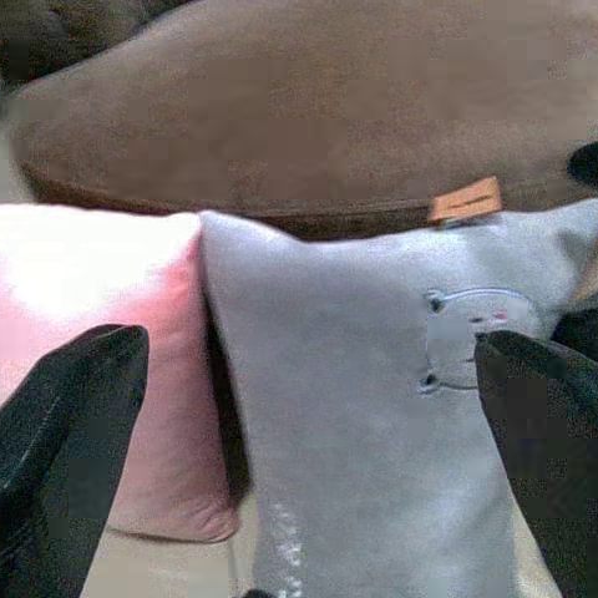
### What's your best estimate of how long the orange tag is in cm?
4.8 cm.

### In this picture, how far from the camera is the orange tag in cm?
35.7 cm.

